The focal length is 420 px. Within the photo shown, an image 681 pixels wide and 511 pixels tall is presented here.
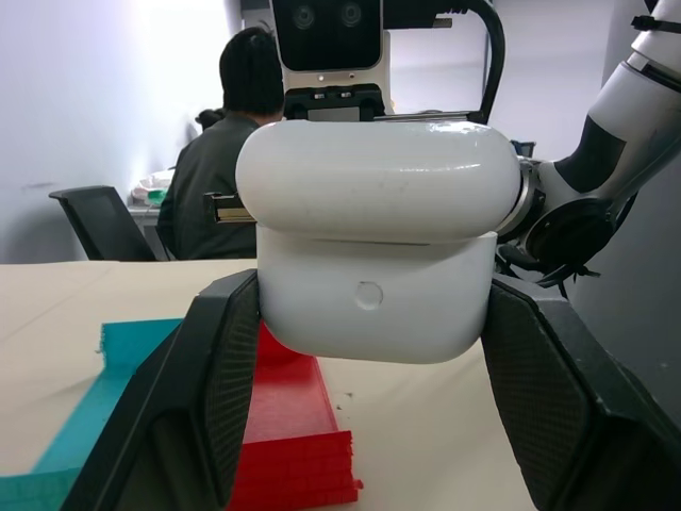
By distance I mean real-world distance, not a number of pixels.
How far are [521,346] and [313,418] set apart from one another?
0.690 feet

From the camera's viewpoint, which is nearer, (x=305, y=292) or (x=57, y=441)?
(x=305, y=292)

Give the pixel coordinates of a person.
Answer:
(218, 180)

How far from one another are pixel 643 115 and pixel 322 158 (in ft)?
0.96

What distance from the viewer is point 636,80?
0.896ft

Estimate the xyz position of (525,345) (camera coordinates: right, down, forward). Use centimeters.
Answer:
(3.3, 1.6, 7.4)

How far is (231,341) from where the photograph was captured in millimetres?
75

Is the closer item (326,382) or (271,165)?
(271,165)

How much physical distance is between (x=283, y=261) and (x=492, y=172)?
0.147 feet

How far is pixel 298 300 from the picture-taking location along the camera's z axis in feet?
0.29

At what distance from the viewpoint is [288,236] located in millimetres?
87

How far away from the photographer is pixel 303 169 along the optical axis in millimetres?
78

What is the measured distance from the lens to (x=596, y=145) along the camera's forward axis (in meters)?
0.29

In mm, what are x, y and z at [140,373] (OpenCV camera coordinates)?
(-31, 18, 64)

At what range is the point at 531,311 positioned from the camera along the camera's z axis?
0.07 meters

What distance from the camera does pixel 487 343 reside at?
93 mm

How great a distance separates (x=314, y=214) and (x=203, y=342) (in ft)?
0.10

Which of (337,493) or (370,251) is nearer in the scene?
(370,251)
